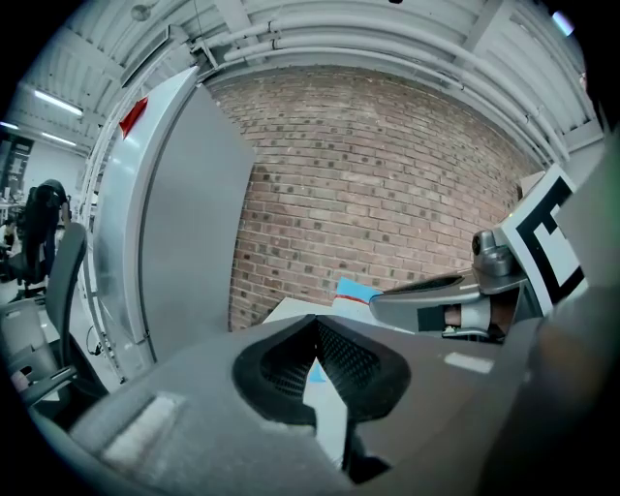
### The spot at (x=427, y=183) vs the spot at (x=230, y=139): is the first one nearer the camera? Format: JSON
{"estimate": false}

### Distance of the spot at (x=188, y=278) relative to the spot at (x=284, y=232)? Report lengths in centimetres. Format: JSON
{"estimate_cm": 48.3}

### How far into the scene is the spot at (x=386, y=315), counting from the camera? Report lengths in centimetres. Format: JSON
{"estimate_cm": 11.6}

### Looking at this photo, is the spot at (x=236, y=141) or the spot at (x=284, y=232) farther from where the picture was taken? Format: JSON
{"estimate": "spot at (x=284, y=232)"}

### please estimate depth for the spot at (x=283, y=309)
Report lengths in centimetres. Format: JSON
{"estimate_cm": 60.4}

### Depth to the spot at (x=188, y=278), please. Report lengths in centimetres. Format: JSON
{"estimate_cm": 43.4}

